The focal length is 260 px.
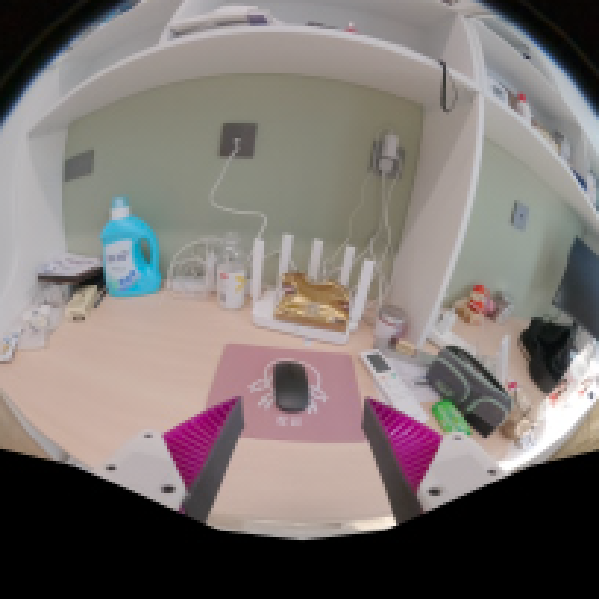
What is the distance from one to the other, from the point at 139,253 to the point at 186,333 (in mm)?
288

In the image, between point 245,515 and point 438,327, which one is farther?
point 438,327

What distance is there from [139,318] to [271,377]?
1.189 ft

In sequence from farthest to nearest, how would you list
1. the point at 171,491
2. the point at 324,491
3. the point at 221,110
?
the point at 221,110 → the point at 324,491 → the point at 171,491

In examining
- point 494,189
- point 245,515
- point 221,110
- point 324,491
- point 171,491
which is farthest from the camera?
point 494,189

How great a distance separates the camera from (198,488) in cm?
6.8

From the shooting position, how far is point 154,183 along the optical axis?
576 millimetres

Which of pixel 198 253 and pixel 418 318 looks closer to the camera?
pixel 418 318

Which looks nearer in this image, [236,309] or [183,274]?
[236,309]

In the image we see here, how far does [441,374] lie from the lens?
41.9cm

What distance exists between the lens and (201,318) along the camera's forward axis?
574mm

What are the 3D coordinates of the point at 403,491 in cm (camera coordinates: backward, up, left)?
(-6.9, -7.2, -3.9)

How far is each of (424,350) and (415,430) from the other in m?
0.522

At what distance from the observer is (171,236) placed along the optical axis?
654 millimetres

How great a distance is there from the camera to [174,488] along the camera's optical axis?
2.43 inches

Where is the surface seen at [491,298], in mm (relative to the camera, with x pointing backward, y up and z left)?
(-755, 12, -712)

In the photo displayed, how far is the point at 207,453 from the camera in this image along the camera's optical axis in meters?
0.092

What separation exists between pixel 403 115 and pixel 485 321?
2.402 feet

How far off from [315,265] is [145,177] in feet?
1.784

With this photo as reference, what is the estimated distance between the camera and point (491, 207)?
1.999 ft

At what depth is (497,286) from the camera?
0.743 m

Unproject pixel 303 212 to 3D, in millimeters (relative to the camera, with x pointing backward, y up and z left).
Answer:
(-639, 224, -11)

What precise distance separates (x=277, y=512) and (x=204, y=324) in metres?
0.426
